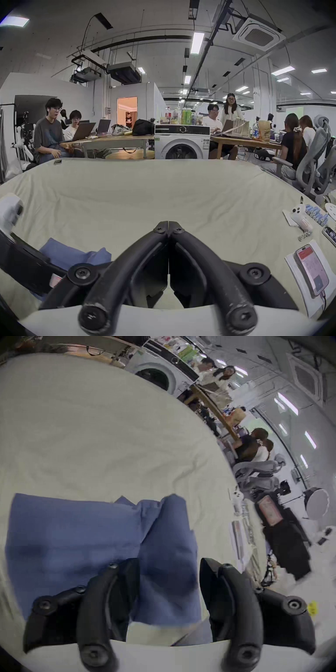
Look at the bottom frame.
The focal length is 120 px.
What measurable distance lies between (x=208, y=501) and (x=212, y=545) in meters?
0.135

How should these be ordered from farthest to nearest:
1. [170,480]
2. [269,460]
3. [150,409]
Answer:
[269,460] → [150,409] → [170,480]

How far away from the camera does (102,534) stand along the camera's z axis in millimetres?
135

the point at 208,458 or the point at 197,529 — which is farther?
the point at 208,458

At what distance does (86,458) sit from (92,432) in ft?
0.209

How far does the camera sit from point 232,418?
1.162m

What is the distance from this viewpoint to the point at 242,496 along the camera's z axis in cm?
57.2

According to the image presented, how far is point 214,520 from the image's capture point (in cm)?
36.6

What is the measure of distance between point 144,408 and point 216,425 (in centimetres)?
423.6

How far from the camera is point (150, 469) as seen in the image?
24.8 cm

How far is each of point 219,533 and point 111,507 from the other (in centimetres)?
33.4

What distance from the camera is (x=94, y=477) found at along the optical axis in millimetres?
161

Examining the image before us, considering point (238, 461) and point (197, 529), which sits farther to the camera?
point (238, 461)

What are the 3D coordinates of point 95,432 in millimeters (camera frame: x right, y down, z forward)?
(-134, -132, 179)

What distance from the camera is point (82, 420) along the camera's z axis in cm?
16.4

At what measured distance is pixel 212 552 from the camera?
30.8 cm

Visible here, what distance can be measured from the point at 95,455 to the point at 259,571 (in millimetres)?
1919

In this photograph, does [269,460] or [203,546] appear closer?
[203,546]

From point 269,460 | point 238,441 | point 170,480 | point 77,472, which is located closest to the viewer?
point 77,472

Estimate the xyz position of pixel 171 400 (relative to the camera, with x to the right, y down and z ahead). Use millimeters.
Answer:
(22, -633, 592)

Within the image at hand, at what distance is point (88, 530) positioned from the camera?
0.125 meters

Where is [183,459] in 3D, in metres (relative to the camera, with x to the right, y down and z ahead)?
(0.047, -0.134, 0.359)

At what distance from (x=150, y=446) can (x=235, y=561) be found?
0.468m
